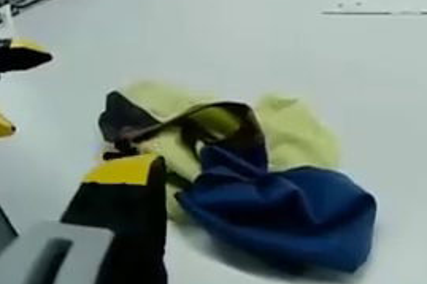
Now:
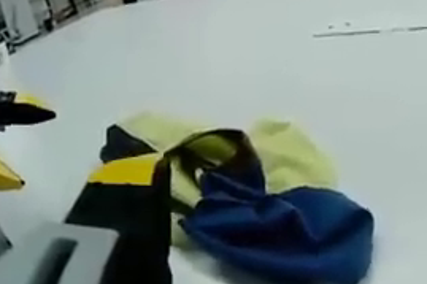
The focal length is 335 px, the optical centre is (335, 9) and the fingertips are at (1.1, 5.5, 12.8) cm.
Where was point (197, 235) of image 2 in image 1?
[195, 212]
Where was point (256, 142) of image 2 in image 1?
[261, 117]
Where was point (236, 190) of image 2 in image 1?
[238, 165]
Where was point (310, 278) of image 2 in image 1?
[309, 262]
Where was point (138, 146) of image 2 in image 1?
[139, 116]
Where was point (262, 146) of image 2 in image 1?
[267, 122]
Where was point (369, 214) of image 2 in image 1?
[372, 200]
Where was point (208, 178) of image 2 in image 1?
[209, 151]
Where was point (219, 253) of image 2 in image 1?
[217, 231]
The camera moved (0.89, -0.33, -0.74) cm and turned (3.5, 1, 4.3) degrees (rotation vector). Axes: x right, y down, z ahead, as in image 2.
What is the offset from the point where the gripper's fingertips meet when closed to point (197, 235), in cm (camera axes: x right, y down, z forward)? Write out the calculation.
In image 1: (195, 212)
Lens distortion: too large to triangulate
Depth ~ 18.0 cm
Right of the camera ~ -9.6 cm
Down from the camera ~ 15.8 cm
Offset = (right, down, depth) - fingertips = (-9.6, 15.8, 18.0) - (1.1, 5.5, 12.8) = (-10.7, 10.3, 5.2) cm
Is that point where the fingertips would close? no
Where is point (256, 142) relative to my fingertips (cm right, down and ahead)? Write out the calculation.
In image 1: (261, 117)
Lens distortion: too large to triangulate
Depth ~ 31.6 cm
Right of the camera ~ -8.0 cm
Down from the camera ~ 13.5 cm
Offset = (right, down, depth) - fingertips = (-8.0, 13.5, 31.6) - (1.1, 5.5, 12.8) = (-9.1, 8.0, 18.8) cm
Is that point where the fingertips would close? no
